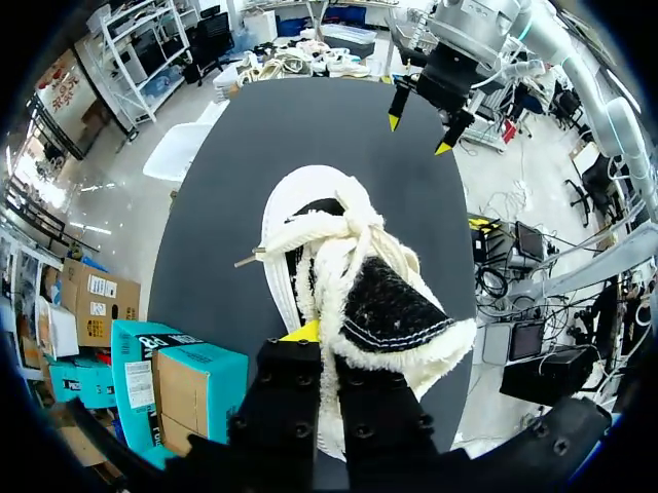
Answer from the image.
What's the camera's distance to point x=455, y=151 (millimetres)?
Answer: Looking through the camera, point x=455, y=151 is about 1453 millimetres away.
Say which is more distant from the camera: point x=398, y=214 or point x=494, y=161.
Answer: Given point x=398, y=214 and point x=494, y=161, the farther one from the lens is point x=494, y=161.
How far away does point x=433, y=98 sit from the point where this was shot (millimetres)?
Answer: The camera is separated from point x=433, y=98 by 238 millimetres.
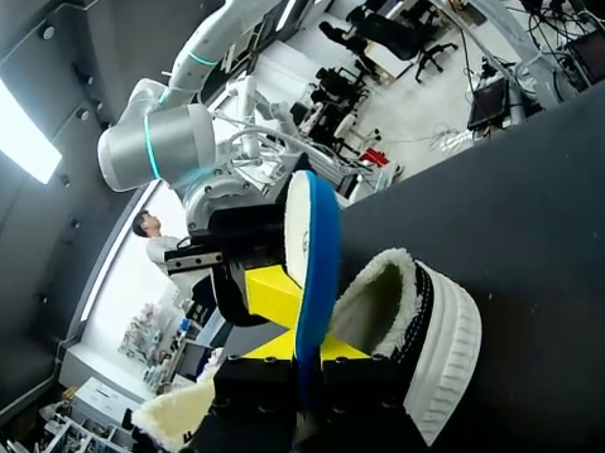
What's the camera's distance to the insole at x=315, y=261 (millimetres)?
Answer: Looking through the camera, the insole at x=315, y=261 is about 91 millimetres away.
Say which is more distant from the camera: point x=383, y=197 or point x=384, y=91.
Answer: Given point x=383, y=197 and point x=384, y=91, the farther one from the lens is point x=384, y=91.
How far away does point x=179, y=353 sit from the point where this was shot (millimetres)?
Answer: The camera is separated from point x=179, y=353 by 3512 millimetres.
